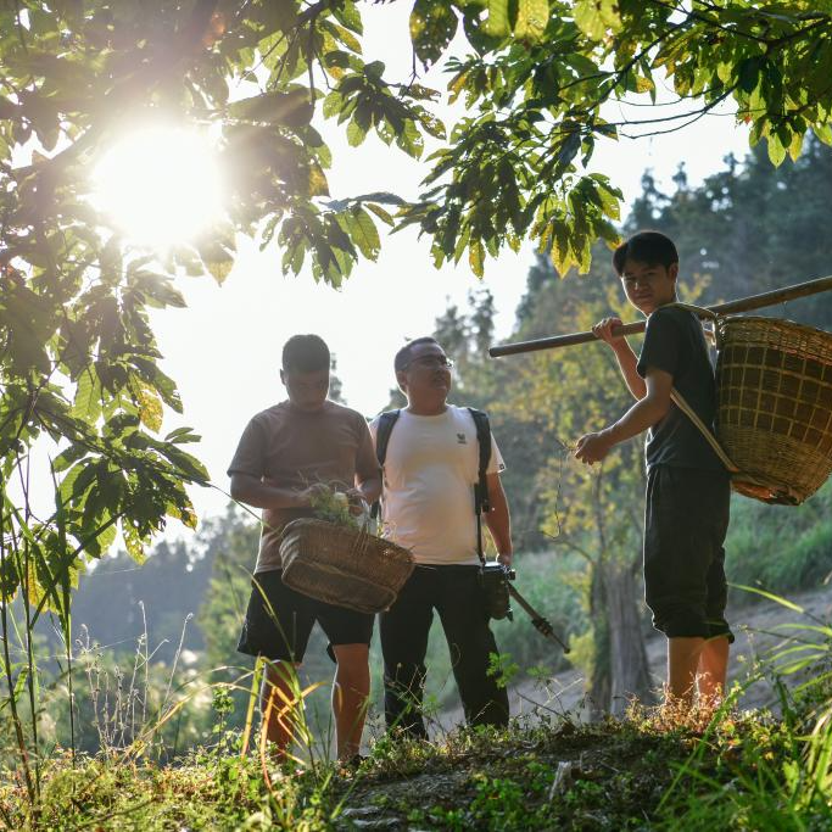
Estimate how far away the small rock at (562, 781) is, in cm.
286.7
